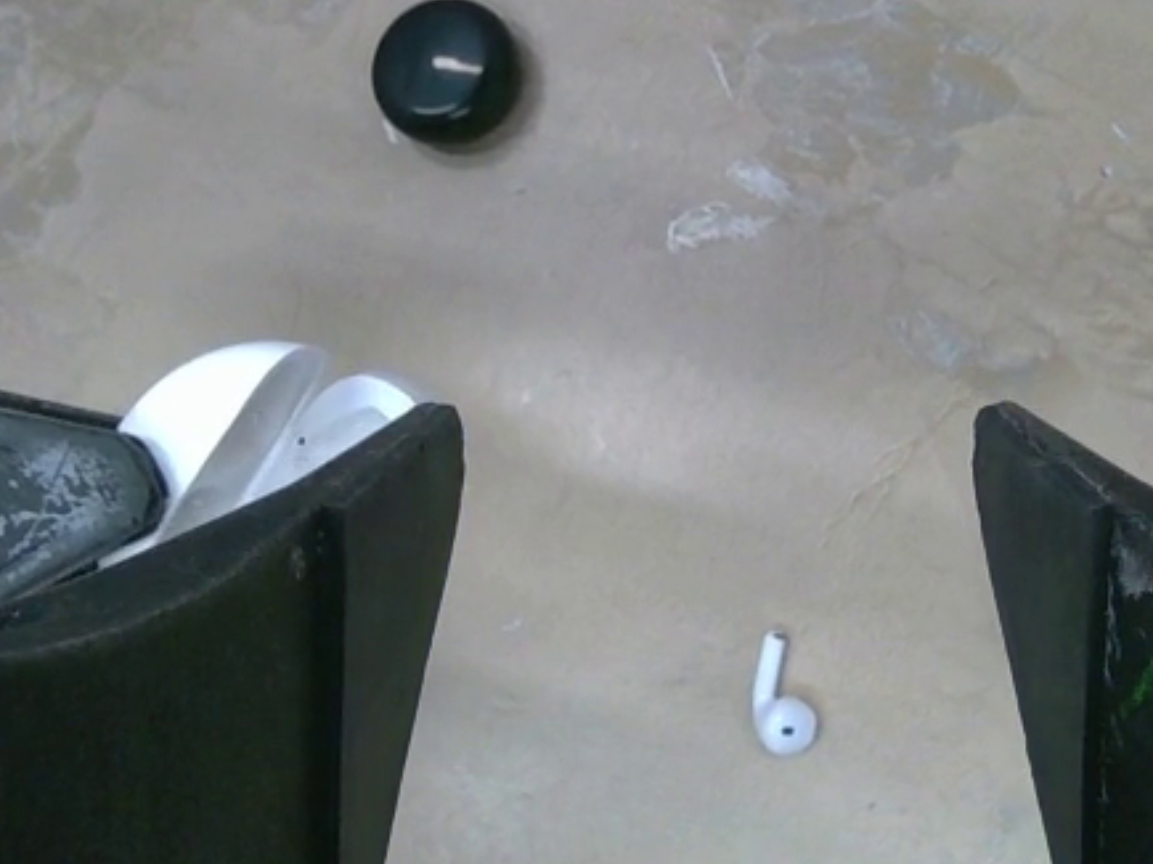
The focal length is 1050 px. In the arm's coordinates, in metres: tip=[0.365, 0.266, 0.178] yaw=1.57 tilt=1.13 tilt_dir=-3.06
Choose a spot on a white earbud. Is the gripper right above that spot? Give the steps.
White earbud: at (788, 724)
Going straight down, the gripper lands at: (824, 495)
Error right in the picture ~ -0.011 m
Error up in the picture ~ -0.063 m
Picture right, in the arm's axes = (cos(yaw), sin(yaw)) = (cos(1.57), sin(1.57)) = (0.001, 1.000)
Picture up, in the arm's axes = (-sin(yaw), cos(yaw)) = (-1.000, 0.001)
Move = error right * picture right + error up * picture up = -0.011 * (0.001, 1.000) + (-0.063) * (-1.000, 0.001) = (0.063, -0.011) m
Goal = tip + move = (0.365, 0.266) + (0.063, -0.011) = (0.428, 0.255) m
Length of the move = sqrt(0.063**2 + (-0.011)**2) = 0.064 m
Lined up (within 0.02 m)? 0.064 >= 0.02, so no
